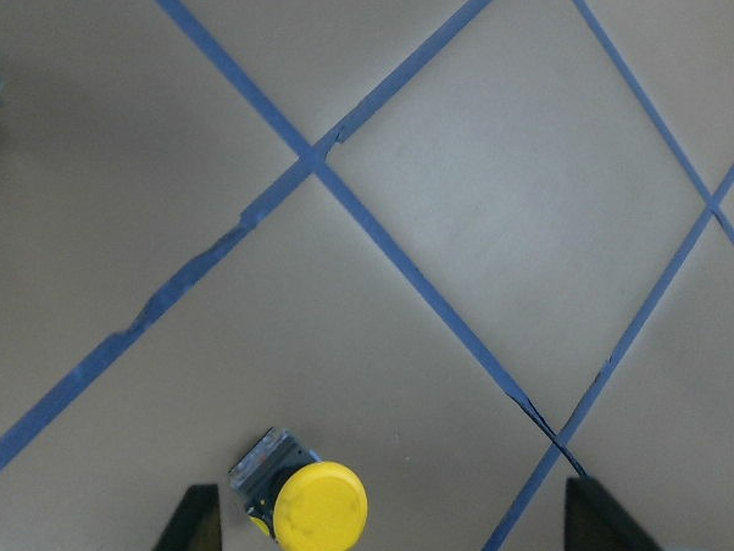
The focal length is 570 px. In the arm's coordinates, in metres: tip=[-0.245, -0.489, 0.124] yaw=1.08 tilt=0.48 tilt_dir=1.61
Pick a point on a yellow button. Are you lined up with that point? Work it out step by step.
Yellow button: at (321, 510)
Spot straight below the gripper: (265, 440)
Offset right in the image ≈ 0.005 m
Offset up in the image ≈ -0.020 m
Image right, in the arm's axes = (cos(yaw), sin(yaw)) = (cos(1.08), sin(1.08)) = (0.471, 0.882)
Image up, in the arm's axes = (-sin(yaw), cos(yaw)) = (-0.882, 0.471)
Move = offset right × image right + offset up × image up = 0.005 × (0.471, 0.882) + (-0.020) × (-0.882, 0.471) = (0.020, -0.005) m
Goal = tip + move = (-0.245, -0.489) + (0.020, -0.005) = (-0.225, -0.494) m
Length of the move = √(0.020² + (-0.005)²) = 0.021 m
Lined up (within 0.02 m)? 0.021 ≥ 0.02, so no
